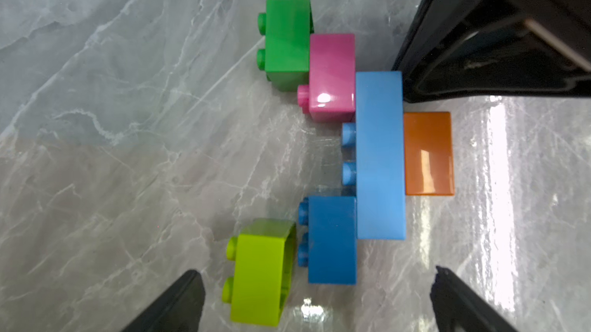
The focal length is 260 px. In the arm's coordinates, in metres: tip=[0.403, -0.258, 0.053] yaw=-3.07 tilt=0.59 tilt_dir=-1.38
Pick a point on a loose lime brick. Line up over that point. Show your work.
Loose lime brick: pixel (261, 272)
Spot straight below the gripper: (321, 274)
Offset right in the picture ≈ -0.024 m
Offset up in the picture ≈ 0.000 m
Picture right, in the arm's axes = (cos(yaw), sin(yaw)) = (cos(-3.07), sin(-3.07)) = (-0.997, -0.072)
Picture up, in the arm's axes = (-sin(yaw), cos(yaw)) = (0.072, -0.997)
Move = offset right · picture right + offset up · picture up = -0.024 · (-0.997, -0.072) + 0.000 · (0.072, -0.997) = (0.024, 0.002) m
New position = tip + move = (0.403, -0.258) + (0.024, 0.002) = (0.427, -0.256) m
Distance to move = √(0.024² + 0.002²) = 0.024 m
Lined up before the move (within 0.02 m)? 0.024 ≥ 0.02, so no
